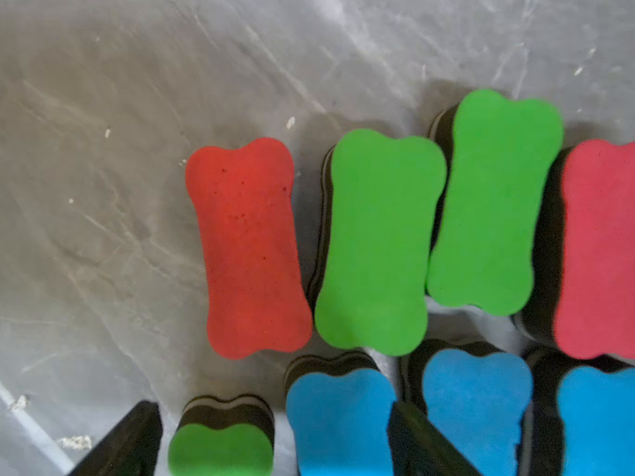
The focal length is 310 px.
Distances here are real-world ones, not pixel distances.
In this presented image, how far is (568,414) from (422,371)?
0.183 ft

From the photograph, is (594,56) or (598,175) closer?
(598,175)

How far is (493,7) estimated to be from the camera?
0.454ft

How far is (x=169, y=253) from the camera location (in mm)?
122

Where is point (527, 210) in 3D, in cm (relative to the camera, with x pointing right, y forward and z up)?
(7.3, 12.4, 0.9)

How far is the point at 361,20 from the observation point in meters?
0.130

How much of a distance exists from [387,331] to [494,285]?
0.042 meters

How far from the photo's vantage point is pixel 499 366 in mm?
124

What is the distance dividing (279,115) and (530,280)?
0.110 metres

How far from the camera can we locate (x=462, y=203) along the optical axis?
0.395 feet

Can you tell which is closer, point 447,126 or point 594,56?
point 447,126

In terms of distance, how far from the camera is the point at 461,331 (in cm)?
14.2

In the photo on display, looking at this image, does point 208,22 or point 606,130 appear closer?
point 208,22

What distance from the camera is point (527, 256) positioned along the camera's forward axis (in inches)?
4.91

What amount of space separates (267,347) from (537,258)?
106 millimetres

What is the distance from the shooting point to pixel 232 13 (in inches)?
4.82

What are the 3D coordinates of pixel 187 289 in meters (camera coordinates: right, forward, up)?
(-0.055, 0.124, -0.020)

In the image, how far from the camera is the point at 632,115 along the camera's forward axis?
14.9 centimetres

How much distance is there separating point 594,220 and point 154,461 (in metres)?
0.173

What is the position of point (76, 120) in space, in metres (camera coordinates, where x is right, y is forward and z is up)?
(-0.099, 0.114, 0.046)

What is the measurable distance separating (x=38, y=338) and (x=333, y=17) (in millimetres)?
176
